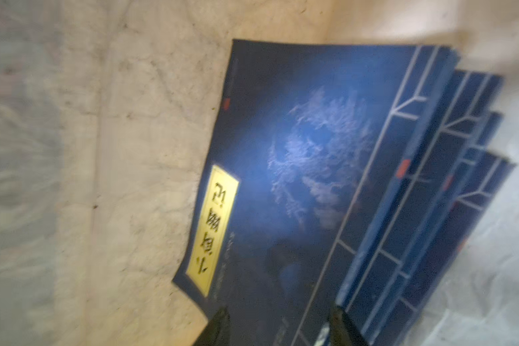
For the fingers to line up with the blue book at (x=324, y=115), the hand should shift 2.0 centimeters to the right.
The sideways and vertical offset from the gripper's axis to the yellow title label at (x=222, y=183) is 4.5 centimeters to the left and 2.0 centimeters up.
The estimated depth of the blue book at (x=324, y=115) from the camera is 10.9 centimeters.
